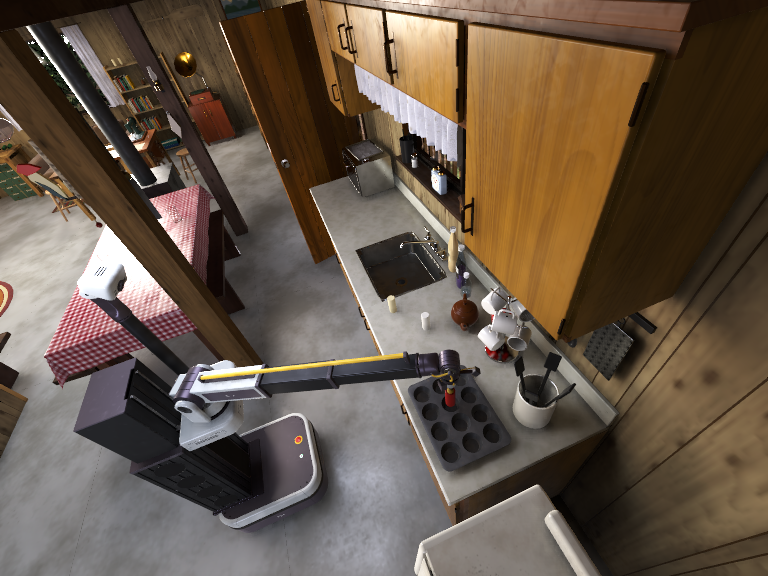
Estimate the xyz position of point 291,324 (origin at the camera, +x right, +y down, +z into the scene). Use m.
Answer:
(-0.819, 0.323, 2.998)

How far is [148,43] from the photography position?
2.86m

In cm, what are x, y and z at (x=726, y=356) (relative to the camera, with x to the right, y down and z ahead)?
(75.2, 15.0, 74.3)

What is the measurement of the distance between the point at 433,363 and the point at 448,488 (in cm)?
43.9

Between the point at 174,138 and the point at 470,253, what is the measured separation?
7296 millimetres

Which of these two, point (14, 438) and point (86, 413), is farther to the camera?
point (14, 438)

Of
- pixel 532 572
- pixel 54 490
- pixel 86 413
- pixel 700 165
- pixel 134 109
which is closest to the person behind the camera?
pixel 700 165

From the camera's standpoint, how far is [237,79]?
21.426 feet

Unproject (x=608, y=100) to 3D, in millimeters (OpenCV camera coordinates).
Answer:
(301, -251, 454)

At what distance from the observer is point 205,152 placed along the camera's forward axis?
347.6 centimetres

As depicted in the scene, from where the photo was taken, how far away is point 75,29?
5359 mm

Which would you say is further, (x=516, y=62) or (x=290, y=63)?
(x=290, y=63)

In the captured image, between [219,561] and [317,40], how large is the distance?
3.02 metres

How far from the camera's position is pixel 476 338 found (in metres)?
1.53

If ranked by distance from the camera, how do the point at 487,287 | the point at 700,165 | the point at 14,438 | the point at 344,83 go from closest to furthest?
the point at 700,165, the point at 487,287, the point at 344,83, the point at 14,438

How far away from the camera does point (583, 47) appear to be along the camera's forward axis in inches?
18.13

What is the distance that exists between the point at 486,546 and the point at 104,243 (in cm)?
366.3

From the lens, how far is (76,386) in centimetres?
287.9

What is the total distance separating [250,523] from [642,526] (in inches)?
70.73

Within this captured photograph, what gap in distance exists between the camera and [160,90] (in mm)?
2968

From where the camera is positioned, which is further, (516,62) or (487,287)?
(487,287)

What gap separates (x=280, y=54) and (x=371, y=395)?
2.48 meters

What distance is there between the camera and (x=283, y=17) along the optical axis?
2265mm
